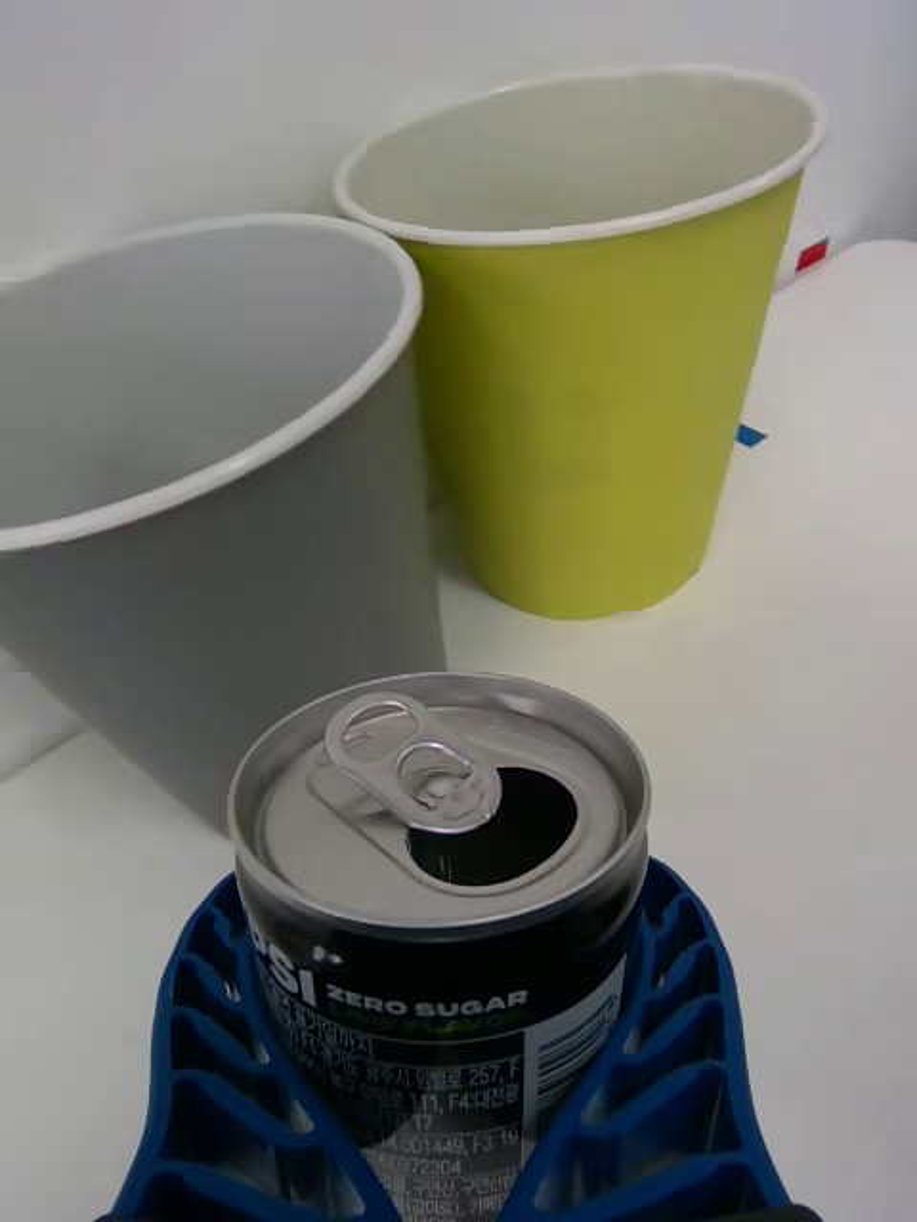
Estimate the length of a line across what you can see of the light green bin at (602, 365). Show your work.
Real size ≈ 25.0 cm
Opposite edges: (552, 79), (712, 525)
Size in pixels = √((712 - 552)² + (525 - 79)²) = 474 px
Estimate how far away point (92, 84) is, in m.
0.298
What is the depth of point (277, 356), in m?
0.343
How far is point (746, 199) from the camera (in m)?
0.267
